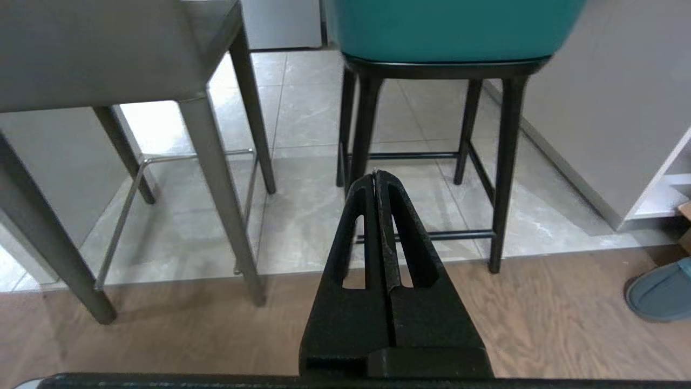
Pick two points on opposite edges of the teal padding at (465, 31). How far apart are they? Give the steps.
Real size ≈ 36.7 cm
Opposite edges: (330, 31), (569, 31)
Apparent size = 569 - 330 = 239 px
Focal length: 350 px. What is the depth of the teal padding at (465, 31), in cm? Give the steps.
Distance from the camera = focal length * real size / apparent size = 350 * 36.7 / 239 = 53.7 cm
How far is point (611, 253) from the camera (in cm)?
93.0
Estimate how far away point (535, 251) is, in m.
0.941
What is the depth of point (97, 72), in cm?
44.6
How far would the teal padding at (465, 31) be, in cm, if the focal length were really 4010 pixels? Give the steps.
Distance from the camera = focal length * real size / apparent size = 4010 * 36.7 / 239 = 615.8 cm
